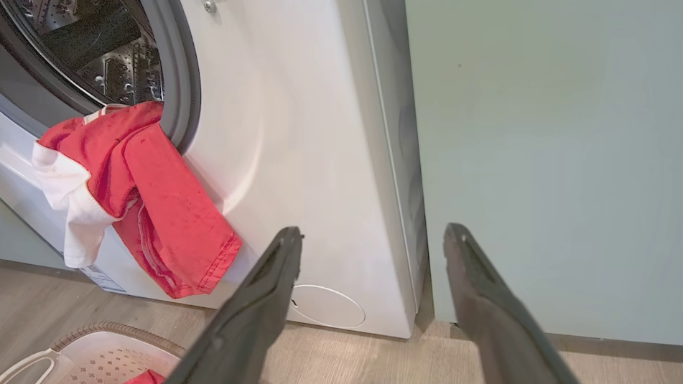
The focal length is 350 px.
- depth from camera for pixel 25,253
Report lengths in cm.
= 71.1
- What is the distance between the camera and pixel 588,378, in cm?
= 42.0
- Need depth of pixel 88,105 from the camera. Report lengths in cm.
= 47.4
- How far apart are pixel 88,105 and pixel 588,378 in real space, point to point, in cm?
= 73.6
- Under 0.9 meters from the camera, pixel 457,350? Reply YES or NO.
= YES
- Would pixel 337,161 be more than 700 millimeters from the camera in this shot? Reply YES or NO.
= NO
